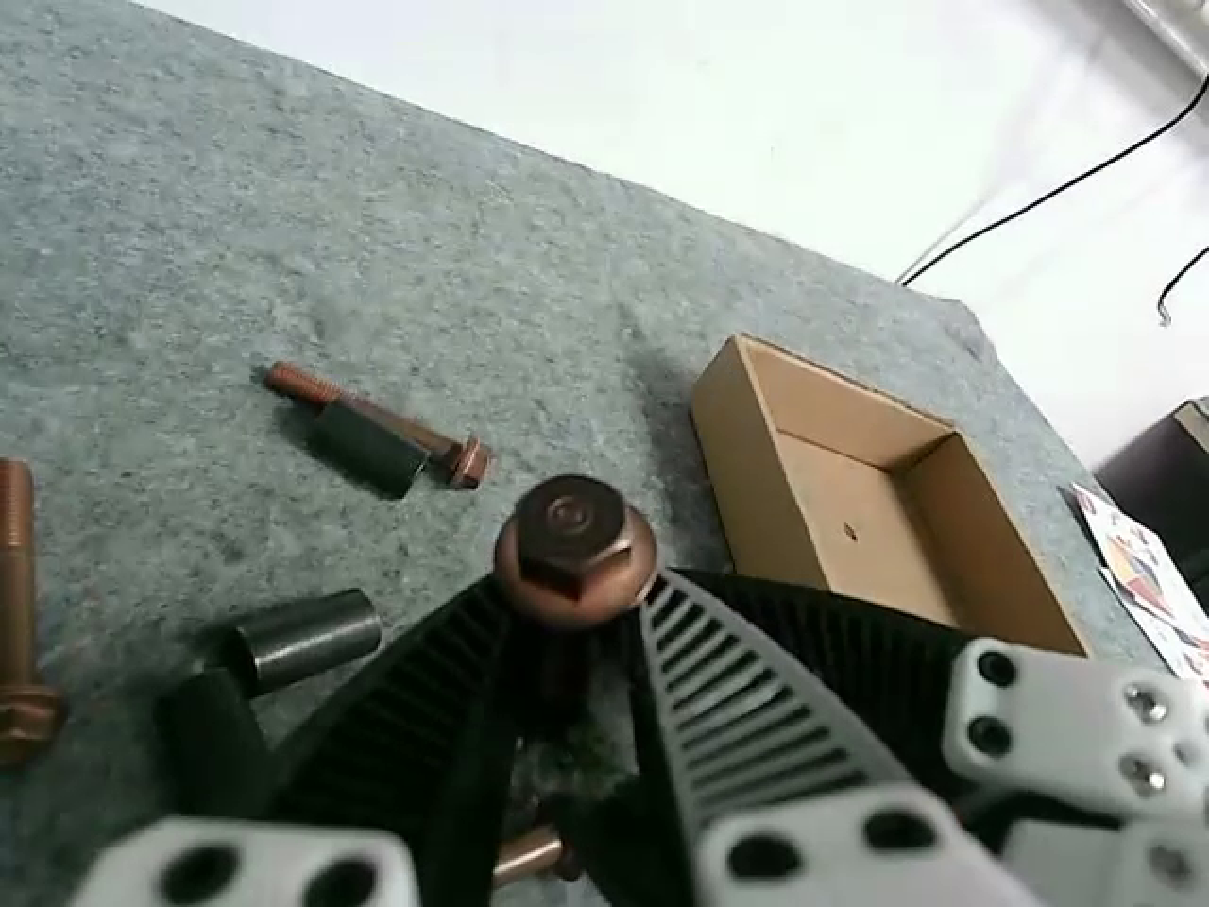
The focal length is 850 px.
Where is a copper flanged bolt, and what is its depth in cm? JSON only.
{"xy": [573, 548], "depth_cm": 11.3}
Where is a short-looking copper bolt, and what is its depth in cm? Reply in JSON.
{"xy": [31, 707], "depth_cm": 16.4}
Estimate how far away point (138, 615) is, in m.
0.198
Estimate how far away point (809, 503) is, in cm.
38.4
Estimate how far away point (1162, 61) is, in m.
0.572
